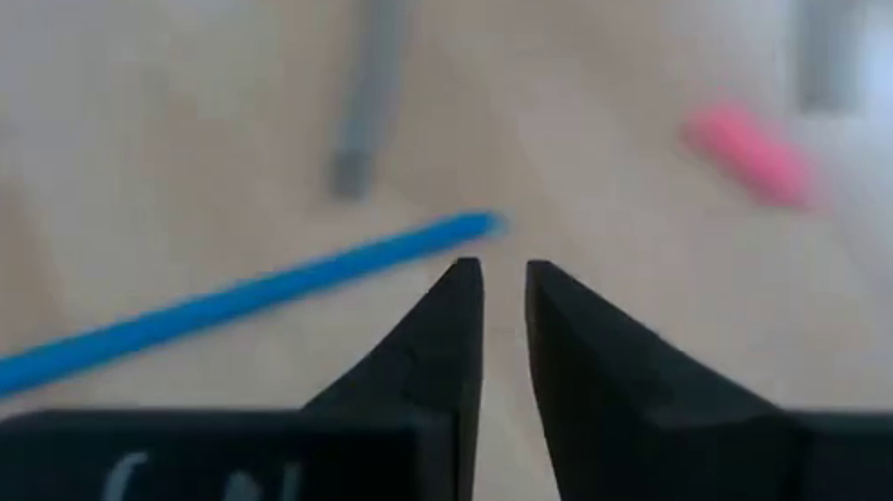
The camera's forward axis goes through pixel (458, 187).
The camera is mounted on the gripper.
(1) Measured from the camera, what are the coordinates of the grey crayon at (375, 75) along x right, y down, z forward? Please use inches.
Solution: (-1.1, -1.5, 8.0)
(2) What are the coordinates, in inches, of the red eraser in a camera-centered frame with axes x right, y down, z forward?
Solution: (4.2, -0.8, 9.0)
